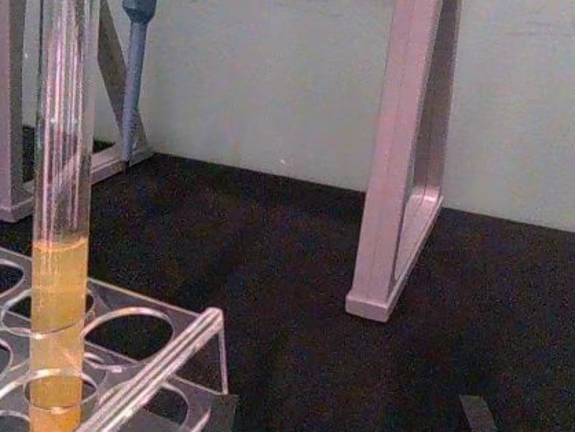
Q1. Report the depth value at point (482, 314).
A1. 0.311 m

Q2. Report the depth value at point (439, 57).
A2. 0.352 m

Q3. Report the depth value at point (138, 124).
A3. 0.514 m

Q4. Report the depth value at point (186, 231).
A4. 0.397 m

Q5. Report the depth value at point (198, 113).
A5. 0.516 m

